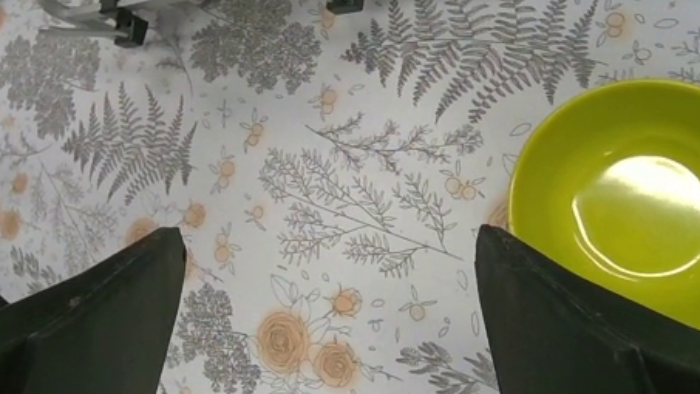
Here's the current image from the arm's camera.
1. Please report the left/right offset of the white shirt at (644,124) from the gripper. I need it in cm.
I can't answer that: there isn't a white shirt in the photo.
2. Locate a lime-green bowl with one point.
(652,193)
